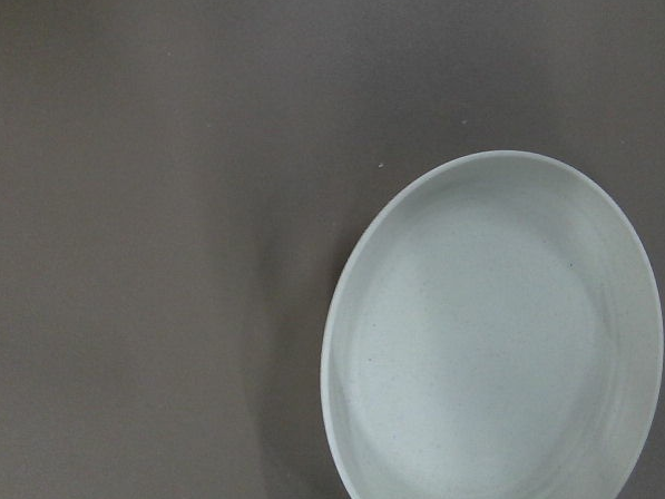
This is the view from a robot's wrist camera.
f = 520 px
Q: Verify: the surface at (441, 246) has smaller depth from the camera than the surface at (69, 57). Answer in JSON.
A: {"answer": false}
Q: Give the depth of the surface at (211, 492) relative to the camera. Give it in centimetres. Round it. Answer in JSON.
A: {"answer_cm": 22}
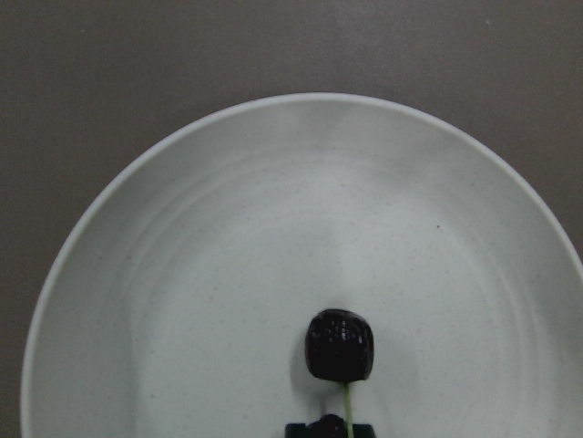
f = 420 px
Q: Verify: the surface at (382, 73) has smaller depth from the camera than the surface at (485, 162). Answer in JSON.
A: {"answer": false}
Q: Give the depth of the surface at (263, 357) relative to the camera. Give it in centimetres. Round it. Answer in JSON.
A: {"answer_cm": 16}
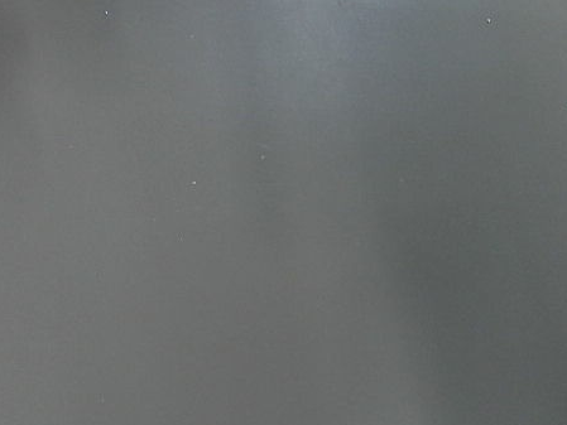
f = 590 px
Q: Verify: the surface at (539, 164) has smaller depth from the camera than the surface at (308, 111). Answer in JSON.
A: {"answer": false}
Q: Give the depth of the surface at (115, 78) relative to the camera. Give it in centimetres. Round it. Answer in JSON.
A: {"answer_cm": 38}
